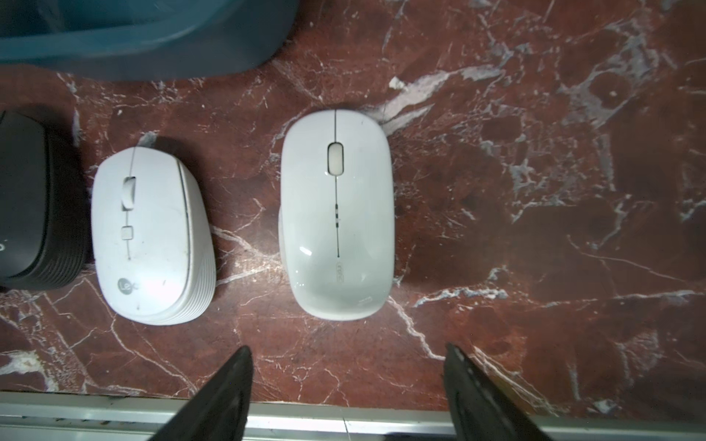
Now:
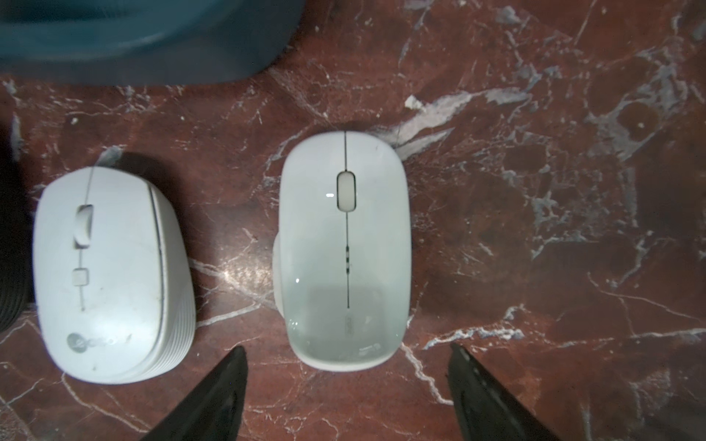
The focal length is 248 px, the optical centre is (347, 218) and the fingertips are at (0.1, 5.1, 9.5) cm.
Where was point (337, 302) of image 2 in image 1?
[330, 253]
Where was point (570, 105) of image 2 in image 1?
[542, 78]
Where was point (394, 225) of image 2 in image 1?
[377, 188]
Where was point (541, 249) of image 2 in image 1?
[520, 213]
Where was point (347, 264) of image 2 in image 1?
[336, 219]
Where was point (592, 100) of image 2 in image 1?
[563, 73]
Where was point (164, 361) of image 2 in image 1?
[191, 307]
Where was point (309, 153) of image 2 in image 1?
[305, 129]
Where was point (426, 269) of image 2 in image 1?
[413, 233]
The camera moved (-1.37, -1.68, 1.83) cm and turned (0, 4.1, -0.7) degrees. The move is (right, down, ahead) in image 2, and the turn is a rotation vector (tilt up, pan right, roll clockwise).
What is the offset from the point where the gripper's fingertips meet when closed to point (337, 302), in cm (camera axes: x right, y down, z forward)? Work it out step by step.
In image 1: (330, 253)
Lens distortion: small
With the camera's turn undone = (330, 253) rotated by (0, -4.1, 0.7) degrees = (312, 253)
Disparity in y = 253 - 302 = -49 px
Pixels from centre = 253 - 218 = 35 px
Depth = (focal length × move down - pixels from centre × move ahead) / disparity = (248 × (-1.68) - 35 × 1.83) / (-49) = (-416.64 - 64.05) / (-49) = -480.69 / (-49) = 9.8 cm
Right of the camera ≈ -0.4 cm
Down from the camera ≈ 3.1 cm
From the fingertips = (right, down, depth) - fingertips = (-0.4, 3.1, 9.8) - (0.1, 5.1, 9.5) = (-0.5, -2.0, 0.3) cm
Is that point where the fingertips would close? maybe
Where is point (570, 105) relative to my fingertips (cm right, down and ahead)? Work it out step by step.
In image 1: (542, 78)
Lens distortion: small
With the camera's turn undone = (542, 78) rotated by (0, -4.1, 0.7) degrees = (516, 87)
Disparity in x = 516 - 570 = -54 px
Pixels from centre = 516 - 347 = 169 px
Depth = (focal length × move right - pixels from centre × move ahead) / disparity = (248 × (-1.37) - 169 × 1.83) / (-54) = (-339.76 - 309.27) / (-54) = -649.03 / (-54) = 12.0 cm
Right of the camera ≈ 10.8 cm
Down from the camera ≈ -5.1 cm
From the fingertips = (right, down, depth) - fingertips = (10.8, -5.1, 12.0) - (0.1, 5.1, 9.5) = (10.7, -10.2, 2.5) cm
Is that point where the fingertips would close? no
